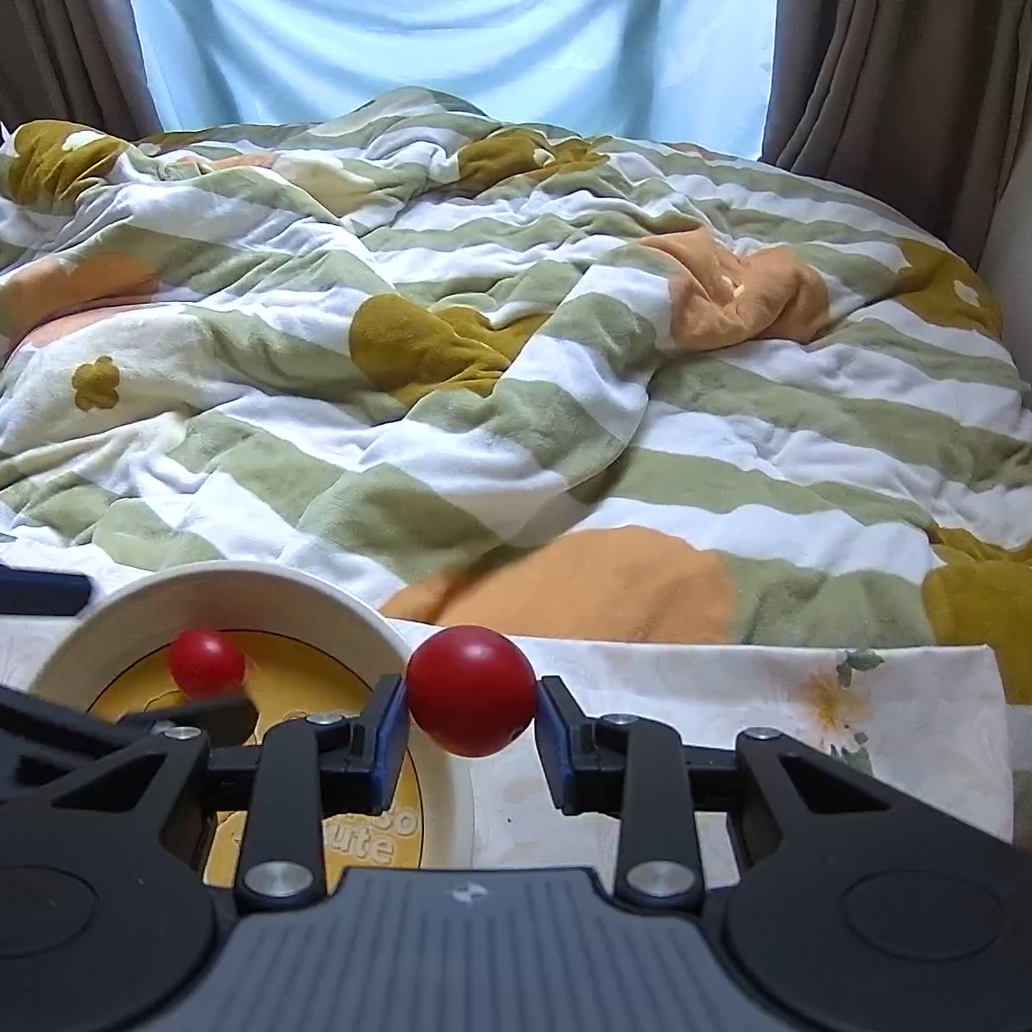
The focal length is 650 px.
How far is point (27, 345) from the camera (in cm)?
66.6
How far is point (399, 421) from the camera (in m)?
0.549
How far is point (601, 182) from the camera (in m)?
0.766
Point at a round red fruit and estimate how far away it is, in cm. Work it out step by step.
Location: (469, 683)
Edge pixels: (423, 642), (517, 736)
Size in the image = sqrt((517 - 423)^2 + (736 - 642)^2) = 133 px
True size: about 2.8 cm
Distance from the camera = focal length * true size / size in the image = 650 * 2.8 / 133 = 13.7 cm
